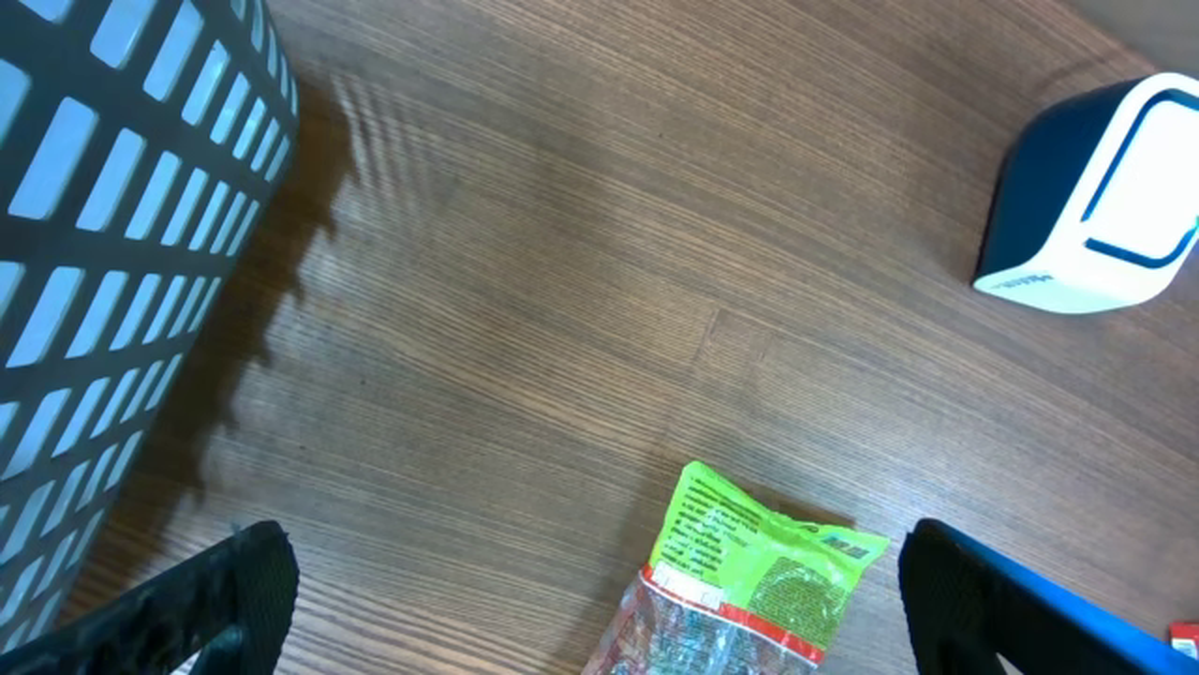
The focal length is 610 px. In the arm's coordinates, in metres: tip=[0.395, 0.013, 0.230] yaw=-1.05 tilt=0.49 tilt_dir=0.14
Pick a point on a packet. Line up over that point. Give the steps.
Packet: at (735, 600)
Going straight down, the gripper lands at: (513, 398)
Error right in the picture ≈ 0.122 m
Error up in the picture ≈ -0.111 m
Picture right, in the arm's axes = (cos(yaw), sin(yaw)) = (cos(-1.05), sin(-1.05)) = (0.498, -0.867)
Picture up, in the arm's axes = (-sin(yaw), cos(yaw)) = (0.867, 0.498)
Move = error right × picture right + error up × picture up = 0.122 × (0.498, -0.867) + (-0.111) × (0.867, 0.498) = (-0.035, -0.161) m
New position = tip + move = (0.395, 0.013) + (-0.035, -0.161) = (0.360, -0.148) m
Length of the move = √((-0.035)² + (-0.161)²) = 0.165 m
Lined up before moving (within 0.02 m)? 0.165 ≥ 0.02, so no
